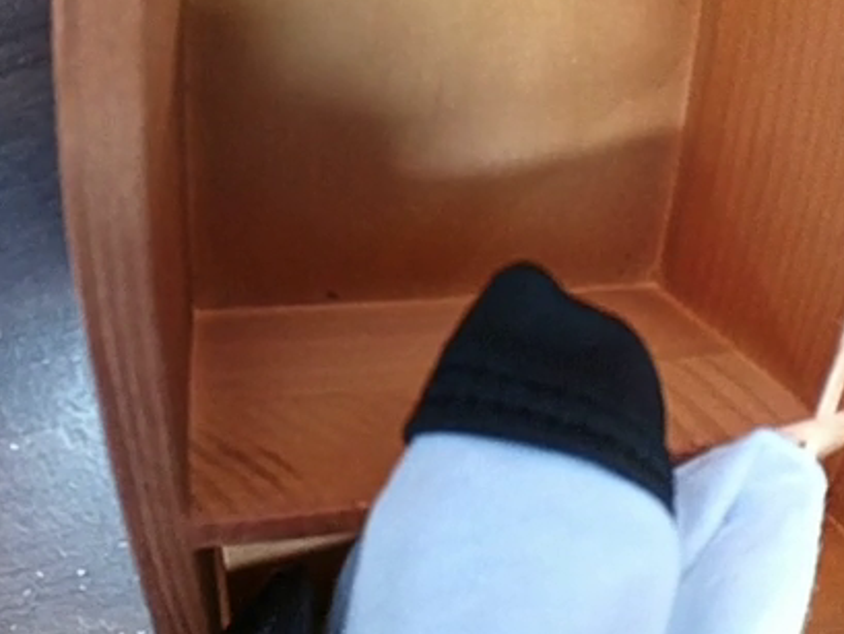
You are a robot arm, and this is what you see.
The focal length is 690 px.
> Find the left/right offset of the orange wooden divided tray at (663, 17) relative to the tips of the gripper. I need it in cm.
Something like 3.8 cm to the right.
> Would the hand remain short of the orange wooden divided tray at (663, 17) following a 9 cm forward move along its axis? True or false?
false
